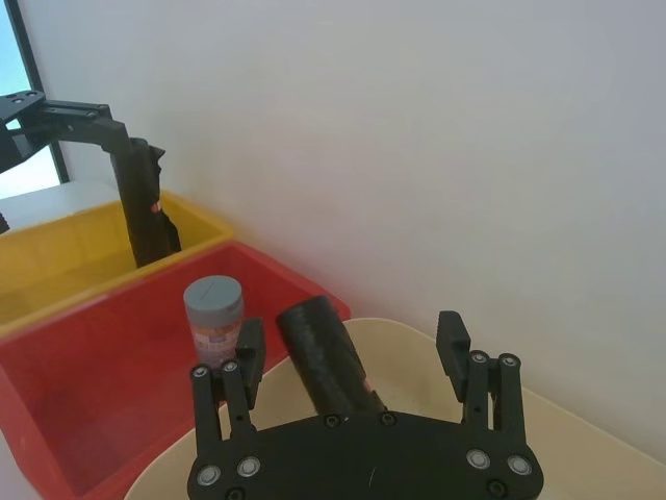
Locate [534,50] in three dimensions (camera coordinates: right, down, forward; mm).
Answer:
(104, -104, 212)

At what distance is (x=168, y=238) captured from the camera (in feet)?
1.539

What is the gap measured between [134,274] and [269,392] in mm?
193

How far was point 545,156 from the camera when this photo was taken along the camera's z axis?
229 mm

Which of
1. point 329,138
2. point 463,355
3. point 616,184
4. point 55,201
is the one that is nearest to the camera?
point 463,355

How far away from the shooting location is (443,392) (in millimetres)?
315

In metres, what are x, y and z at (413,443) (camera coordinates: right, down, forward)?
(0.020, 0.050, 0.104)

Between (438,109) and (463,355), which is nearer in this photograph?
(463,355)

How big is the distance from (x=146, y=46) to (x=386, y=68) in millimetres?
335

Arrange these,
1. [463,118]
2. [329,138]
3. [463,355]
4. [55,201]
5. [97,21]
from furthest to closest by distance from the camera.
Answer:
[55,201] → [97,21] → [329,138] → [463,118] → [463,355]

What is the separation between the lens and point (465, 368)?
0.466 ft

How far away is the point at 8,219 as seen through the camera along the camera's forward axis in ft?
1.906

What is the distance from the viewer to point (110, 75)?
553 millimetres

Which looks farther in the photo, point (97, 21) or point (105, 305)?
point (97, 21)

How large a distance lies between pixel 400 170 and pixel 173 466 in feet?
0.803

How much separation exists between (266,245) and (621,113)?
35.1 cm

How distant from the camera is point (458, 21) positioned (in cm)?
23.4

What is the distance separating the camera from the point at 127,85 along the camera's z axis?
534 millimetres

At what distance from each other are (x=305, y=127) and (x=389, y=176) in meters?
0.094

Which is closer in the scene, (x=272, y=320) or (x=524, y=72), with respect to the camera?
(x=524, y=72)

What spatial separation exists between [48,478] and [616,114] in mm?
351

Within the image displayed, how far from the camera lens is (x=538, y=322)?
0.273 meters

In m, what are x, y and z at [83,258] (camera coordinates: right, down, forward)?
(-0.305, 0.012, 0.493)
